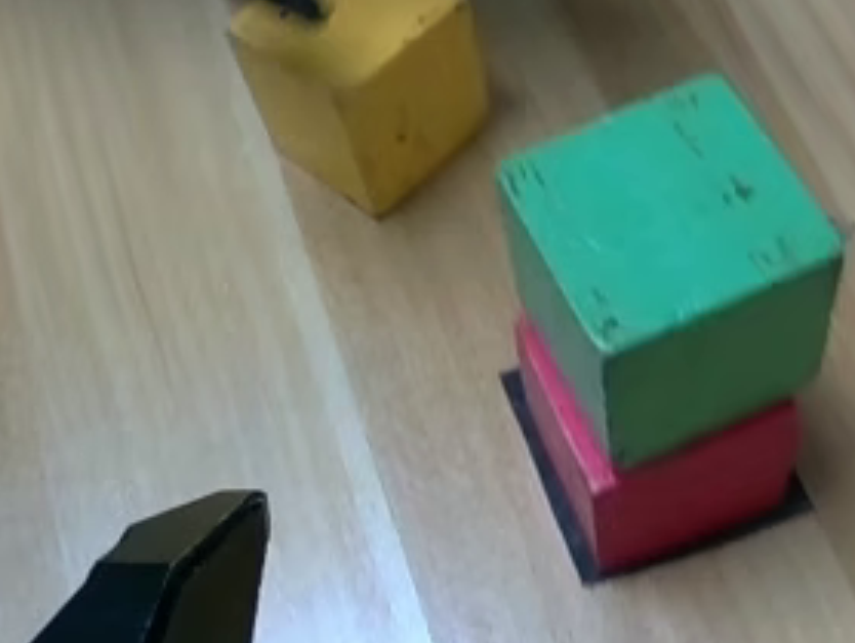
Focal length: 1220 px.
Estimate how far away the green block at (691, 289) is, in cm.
19.8
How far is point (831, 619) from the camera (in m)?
0.232
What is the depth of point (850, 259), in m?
0.268
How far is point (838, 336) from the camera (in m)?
0.260
